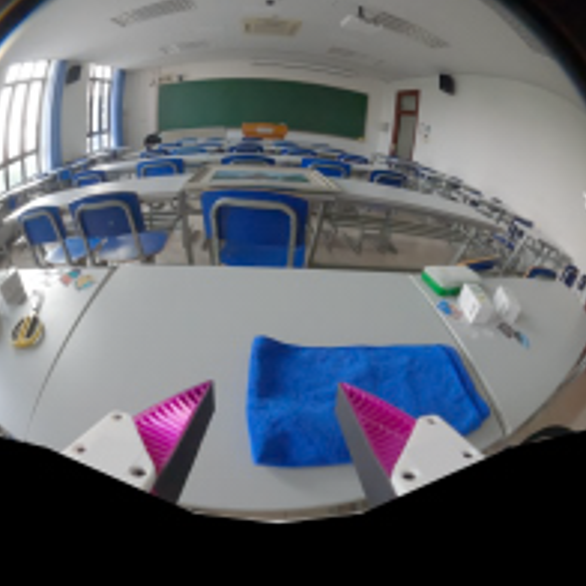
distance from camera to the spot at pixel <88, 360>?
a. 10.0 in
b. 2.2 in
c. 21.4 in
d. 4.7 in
a. 10.0 in

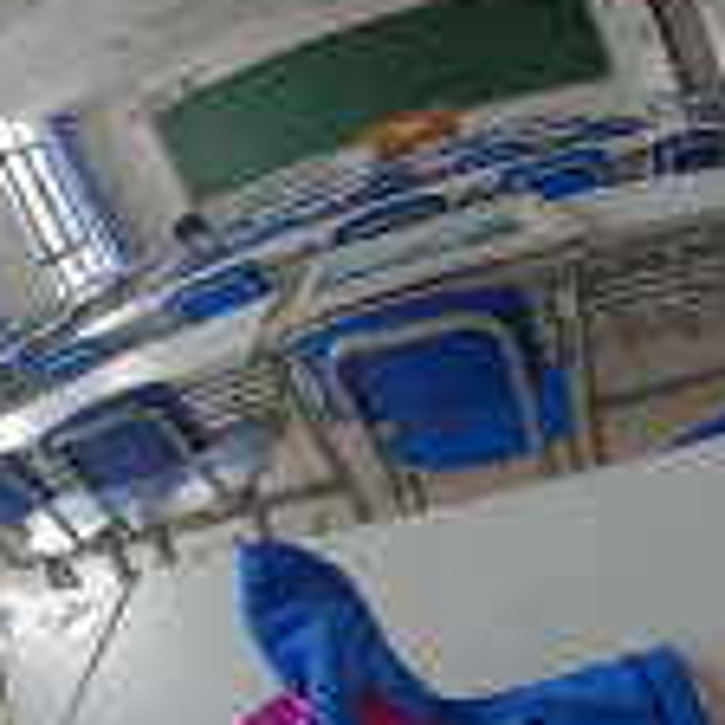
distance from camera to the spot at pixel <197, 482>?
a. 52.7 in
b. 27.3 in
a. 52.7 in

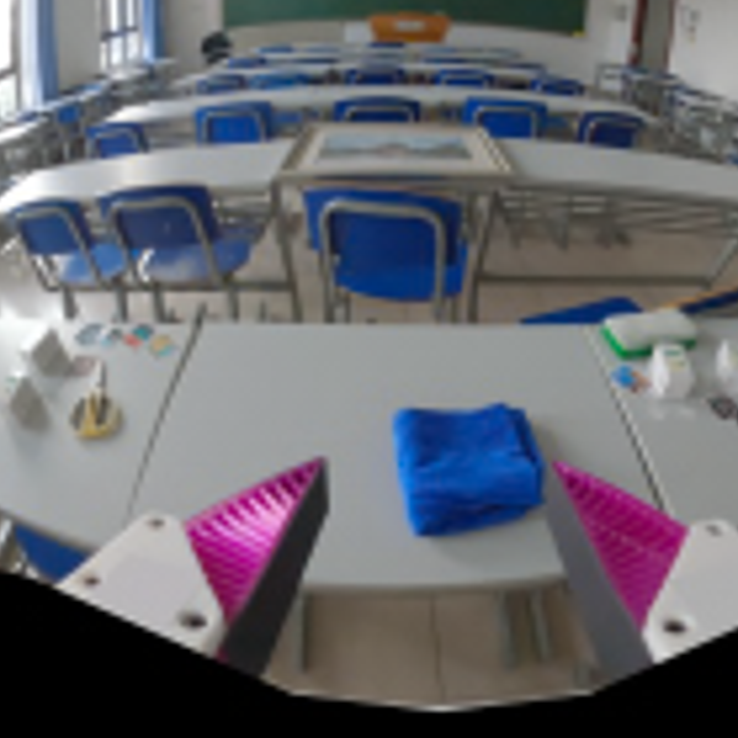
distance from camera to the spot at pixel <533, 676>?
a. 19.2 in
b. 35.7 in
b. 35.7 in

